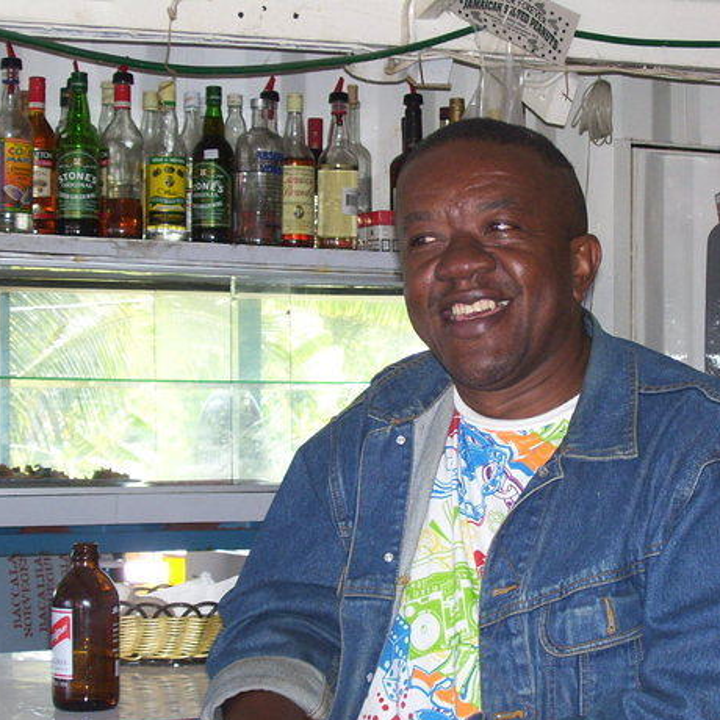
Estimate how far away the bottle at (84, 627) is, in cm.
199.0
